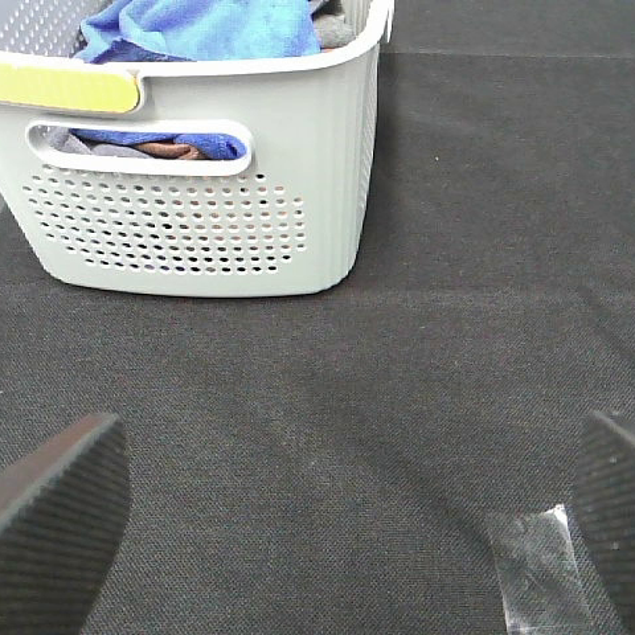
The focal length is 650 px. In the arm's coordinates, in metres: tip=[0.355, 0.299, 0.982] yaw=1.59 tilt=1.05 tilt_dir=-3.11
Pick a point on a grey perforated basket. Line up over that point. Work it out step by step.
Grey perforated basket: pixel (197, 212)
Spot straight below the gripper: below the image
Error right in the image ≈ -0.092 m
Error up in the image ≈ 0.237 m
Image right, in the arm's axes = (cos(yaw), sin(yaw)) = (cos(1.59), sin(1.59)) = (-0.019, 1.000)
Image up, in the arm's axes = (-sin(yaw), cos(yaw)) = (-1.000, -0.019)
Move = error right × image right + error up × image up = -0.092 × (-0.019, 1.000) + 0.237 × (-1.000, -0.019) = (-0.235, -0.097) m
Goal = tip + move = (0.355, 0.299) + (-0.235, -0.097) = (0.120, 0.202) m
Distance to move = √((-0.235)² + (-0.097)²) = 0.254 m
Already lined up (within 0.02 m)? 0.254 ≥ 0.02, so no
